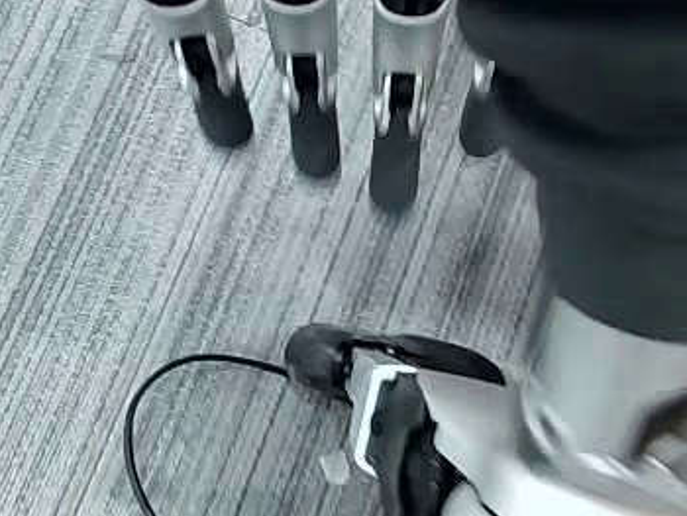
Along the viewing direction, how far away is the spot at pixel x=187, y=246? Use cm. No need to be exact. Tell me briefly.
The spot at pixel x=187, y=246 sits 53 centimeters from the camera.
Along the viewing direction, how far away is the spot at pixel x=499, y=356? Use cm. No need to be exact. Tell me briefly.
The spot at pixel x=499, y=356 sits 54 centimeters from the camera.
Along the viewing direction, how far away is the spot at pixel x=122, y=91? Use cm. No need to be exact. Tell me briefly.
The spot at pixel x=122, y=91 sits 54 centimeters from the camera.
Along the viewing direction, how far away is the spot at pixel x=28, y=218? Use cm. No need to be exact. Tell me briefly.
The spot at pixel x=28, y=218 sits 52 centimeters from the camera.
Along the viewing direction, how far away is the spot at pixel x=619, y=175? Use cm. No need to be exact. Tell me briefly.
The spot at pixel x=619, y=175 sits 9 centimeters from the camera.
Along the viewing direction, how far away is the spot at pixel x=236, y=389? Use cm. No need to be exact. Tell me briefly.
The spot at pixel x=236, y=389 sits 51 centimeters from the camera.
